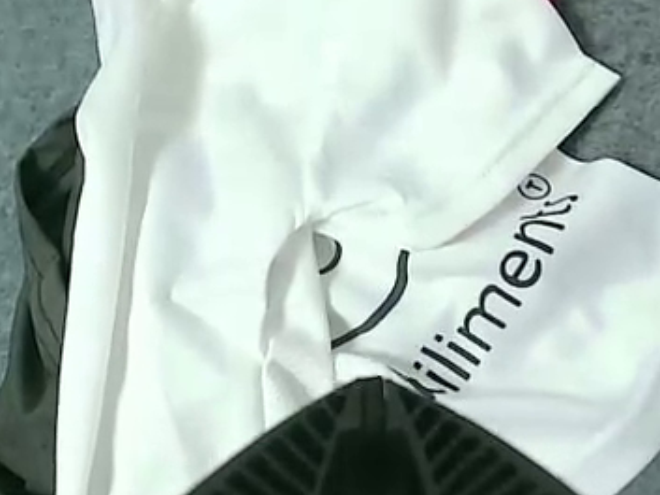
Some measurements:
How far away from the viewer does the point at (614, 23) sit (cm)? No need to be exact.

31 cm

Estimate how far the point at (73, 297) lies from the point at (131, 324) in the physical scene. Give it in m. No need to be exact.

0.02 m

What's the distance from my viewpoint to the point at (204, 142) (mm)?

292 mm

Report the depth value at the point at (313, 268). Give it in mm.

268 mm

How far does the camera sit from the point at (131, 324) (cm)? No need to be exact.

27 cm

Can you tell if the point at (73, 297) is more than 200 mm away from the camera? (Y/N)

Y

